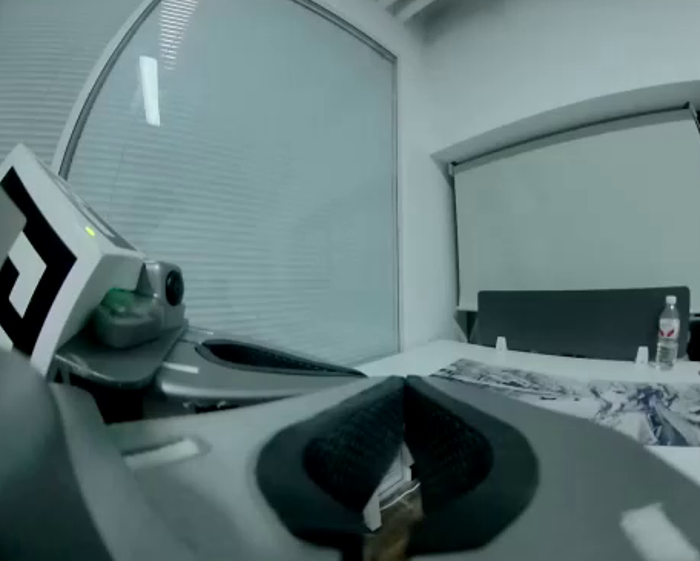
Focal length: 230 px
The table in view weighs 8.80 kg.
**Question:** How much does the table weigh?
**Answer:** 8.80 kg

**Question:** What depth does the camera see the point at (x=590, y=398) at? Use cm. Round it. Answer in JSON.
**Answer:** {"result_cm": 35}

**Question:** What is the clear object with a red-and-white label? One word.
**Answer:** Bottle

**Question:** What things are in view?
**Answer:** A gripper, a second gripper with a camera and a black-and-white marker, a table, a bottle, a dark panel, a glass panel and a window blind.

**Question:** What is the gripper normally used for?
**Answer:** Grasping and holding objects

